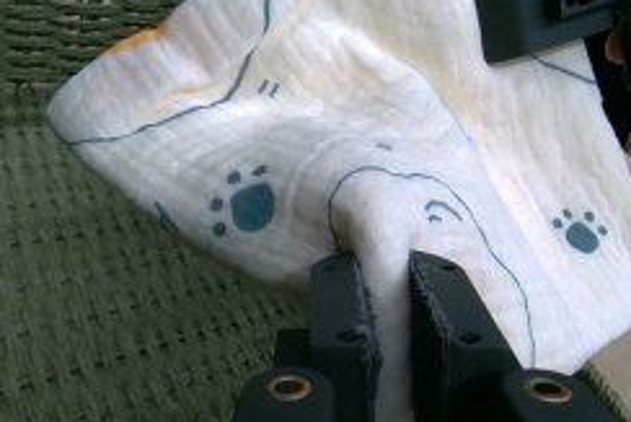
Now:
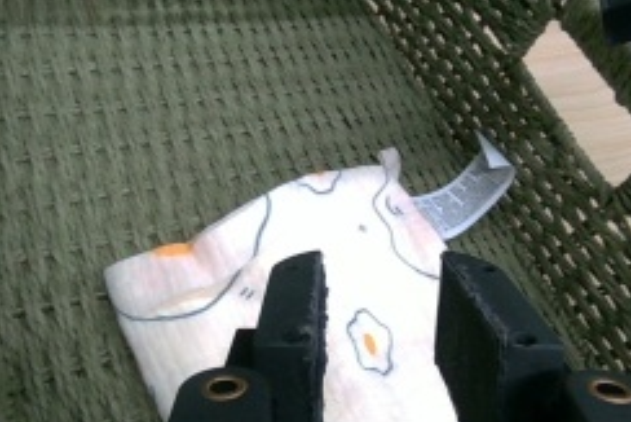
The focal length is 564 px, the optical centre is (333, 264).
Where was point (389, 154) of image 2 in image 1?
hidden
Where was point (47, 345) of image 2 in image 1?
out of view
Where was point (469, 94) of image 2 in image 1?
hidden
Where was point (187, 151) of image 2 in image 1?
[14, 255]
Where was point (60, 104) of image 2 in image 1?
out of view
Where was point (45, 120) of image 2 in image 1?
out of view
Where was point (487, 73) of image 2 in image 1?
hidden
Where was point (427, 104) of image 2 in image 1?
hidden
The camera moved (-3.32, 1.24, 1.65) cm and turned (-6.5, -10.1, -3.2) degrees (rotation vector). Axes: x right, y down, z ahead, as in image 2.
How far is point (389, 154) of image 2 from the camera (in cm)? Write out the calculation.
Same point in image 1: hidden, so can't triangulate
Depth by eye ~ 30.6 cm
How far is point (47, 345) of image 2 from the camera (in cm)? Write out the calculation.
Same point in image 1: out of view, so can't triangulate
Depth by eye ~ 21.7 cm
